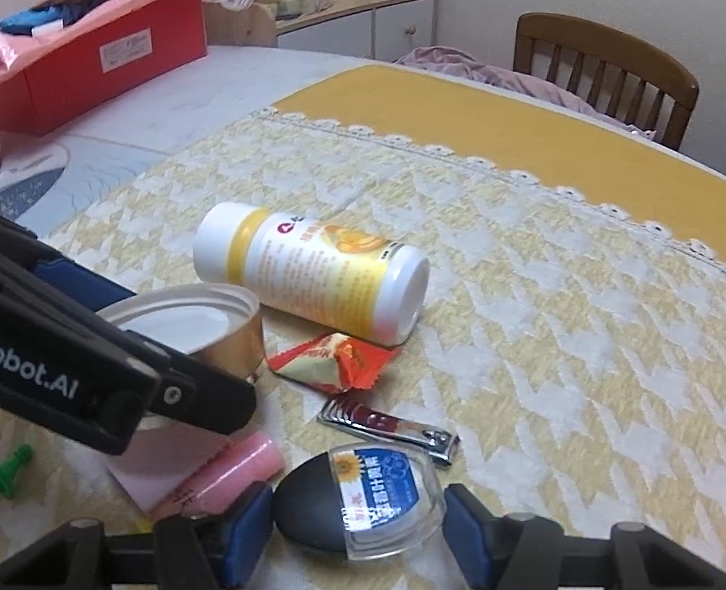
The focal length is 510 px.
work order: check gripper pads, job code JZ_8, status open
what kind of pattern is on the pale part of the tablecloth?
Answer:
a houndstooth-like check
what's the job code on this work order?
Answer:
the job code is JZ_8.
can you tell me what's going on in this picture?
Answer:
a robot gripper is reaching over a cloth-covered table with small items on it, including a bottle lying on its side and a little black and clear container between the jaws.
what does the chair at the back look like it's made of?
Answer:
brown wood
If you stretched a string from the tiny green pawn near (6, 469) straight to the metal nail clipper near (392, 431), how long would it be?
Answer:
roughly 165 mm
